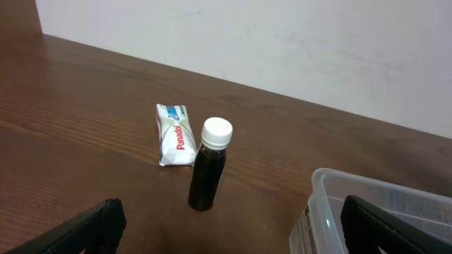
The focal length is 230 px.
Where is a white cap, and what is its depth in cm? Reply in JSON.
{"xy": [217, 129], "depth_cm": 22.2}
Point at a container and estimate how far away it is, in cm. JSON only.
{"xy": [421, 207], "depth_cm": 23.8}
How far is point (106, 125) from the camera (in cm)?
35.9
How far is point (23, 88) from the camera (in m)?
0.39
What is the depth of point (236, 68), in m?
0.58
